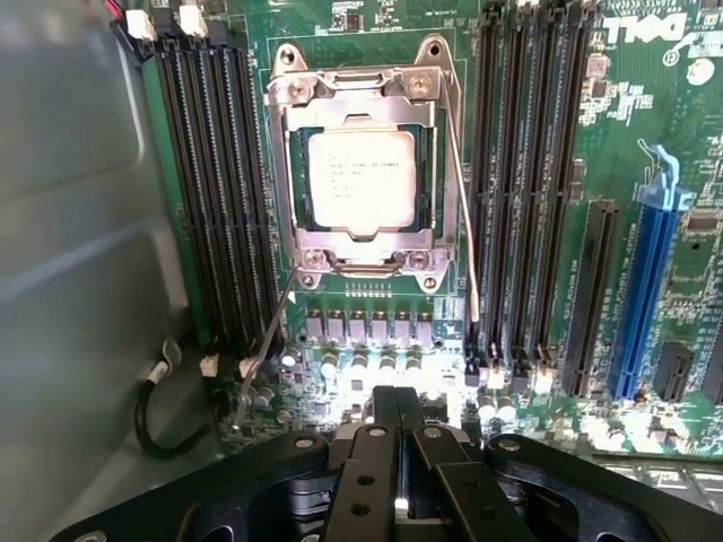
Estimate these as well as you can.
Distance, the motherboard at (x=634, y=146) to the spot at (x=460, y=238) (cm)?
Around 7.4 cm.
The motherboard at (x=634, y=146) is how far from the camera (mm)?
That's 169 mm.
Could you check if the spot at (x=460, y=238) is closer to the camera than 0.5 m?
Yes.
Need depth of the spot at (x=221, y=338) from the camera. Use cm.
Close to 22.5 cm.
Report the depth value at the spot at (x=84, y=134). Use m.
Close to 0.157 m.
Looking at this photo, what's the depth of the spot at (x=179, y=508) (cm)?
Somewhere near 7.8 cm.
